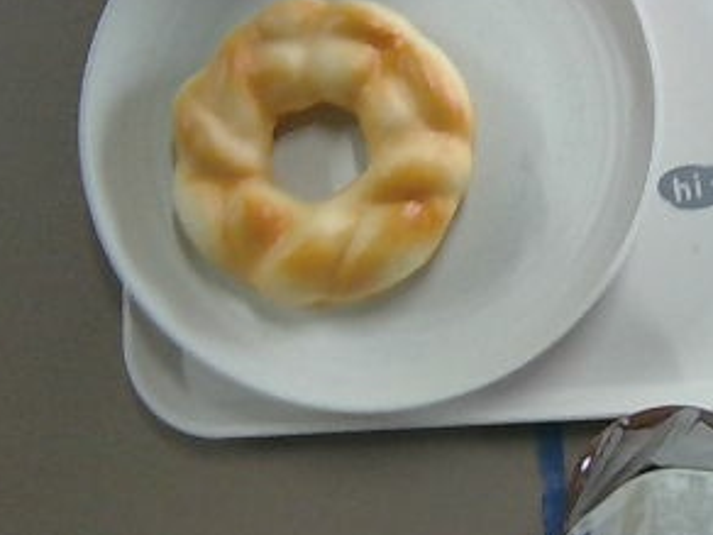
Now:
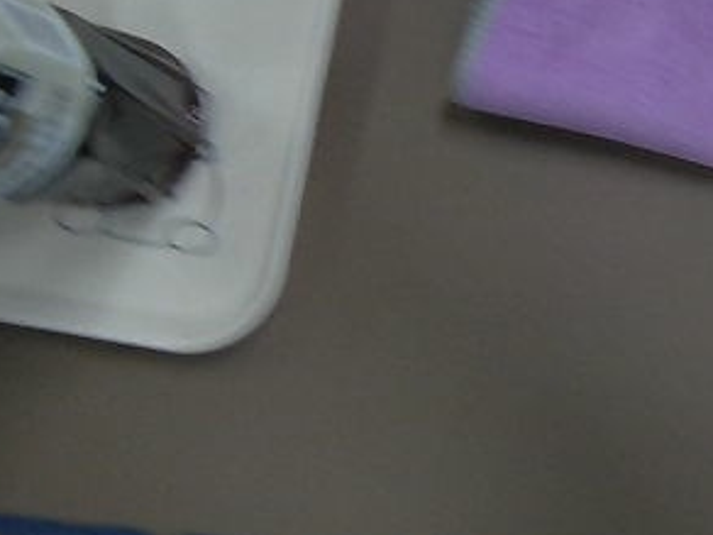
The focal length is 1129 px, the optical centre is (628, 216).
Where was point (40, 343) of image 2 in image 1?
out of view
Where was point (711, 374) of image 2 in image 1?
out of view
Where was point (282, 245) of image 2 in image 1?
out of view
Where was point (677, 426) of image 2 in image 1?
out of view
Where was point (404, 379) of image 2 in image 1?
out of view
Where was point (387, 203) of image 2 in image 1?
out of view
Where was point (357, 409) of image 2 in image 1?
out of view
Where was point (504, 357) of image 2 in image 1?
out of view
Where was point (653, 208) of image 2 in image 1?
out of view
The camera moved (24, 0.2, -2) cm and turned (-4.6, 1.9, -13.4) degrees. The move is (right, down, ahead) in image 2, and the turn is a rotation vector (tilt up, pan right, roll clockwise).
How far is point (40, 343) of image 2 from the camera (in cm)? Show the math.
In image 1: out of view, so can't triangulate
Depth by eye ≈ 42.9 cm
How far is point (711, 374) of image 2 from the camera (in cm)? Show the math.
In image 1: out of view, so can't triangulate
Depth by eye ≈ 44.0 cm
